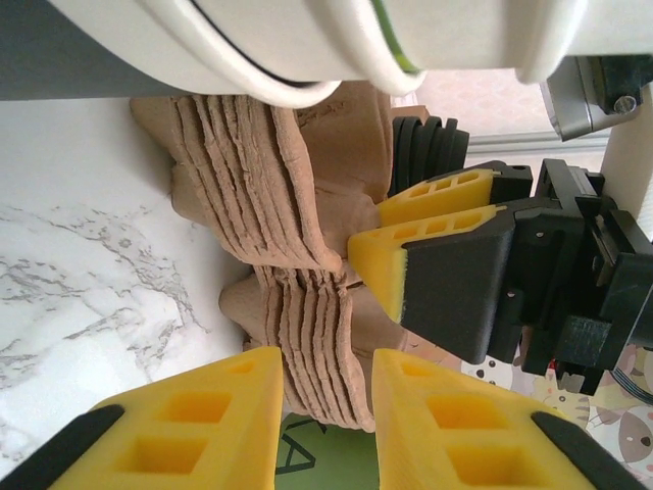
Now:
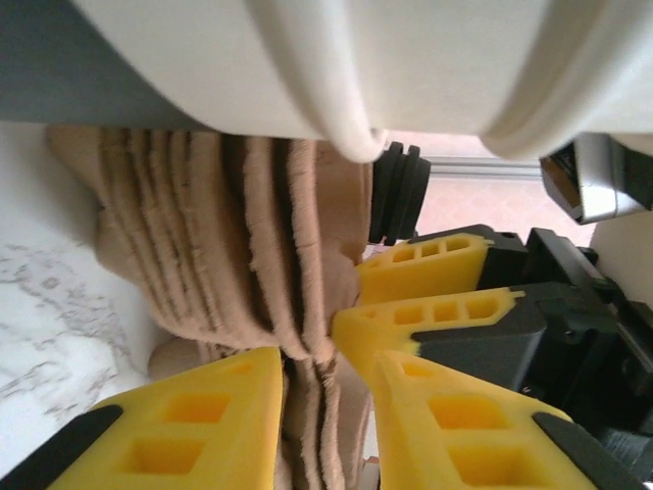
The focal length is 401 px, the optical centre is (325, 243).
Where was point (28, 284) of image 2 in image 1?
[108, 242]
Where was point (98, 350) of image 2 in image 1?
[165, 303]
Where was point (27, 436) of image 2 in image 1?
[115, 365]
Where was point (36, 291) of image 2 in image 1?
[114, 249]
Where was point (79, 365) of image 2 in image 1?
[150, 314]
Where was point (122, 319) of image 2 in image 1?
[184, 278]
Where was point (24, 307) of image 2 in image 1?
[107, 261]
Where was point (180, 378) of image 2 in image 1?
on the gripper
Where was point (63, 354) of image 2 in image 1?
[138, 303]
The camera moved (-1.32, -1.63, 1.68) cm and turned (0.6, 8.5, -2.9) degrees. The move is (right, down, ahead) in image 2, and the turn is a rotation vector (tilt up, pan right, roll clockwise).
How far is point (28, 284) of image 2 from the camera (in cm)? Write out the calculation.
In image 1: (108, 242)
Lens distortion: small
Corrected for the turn = (108, 242) rotated by (-0.6, -8.5, 2.9) degrees = (24, 233)
Disparity in y = 233 - 284 = -51 px
Pixels from centre = 233 - 243 = -10 px
Depth = (focal length * move down - pixels from centre * move ahead) / disparity = (401 * (-1.63) - (-10) * 1.68) / (-51) = (-653.63 - (-16.8)) / (-51) = -636.83 / (-51) = 12.5 cm
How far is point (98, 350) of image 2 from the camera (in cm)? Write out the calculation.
In image 1: (165, 303)
Lens distortion: small
Corrected for the turn = (165, 303) rotated by (-0.6, -8.5, 2.9) degrees = (88, 302)
Disparity in y = 302 - 350 = -48 px
Pixels from centre = 302 - 243 = 59 px
Depth = (focal length * move down - pixels from centre * move ahead) / disparity = (401 * (-1.63) - 59 * 1.68) / (-48) = (-653.63 - 99.12) / (-48) = -752.75 / (-48) = 15.7 cm
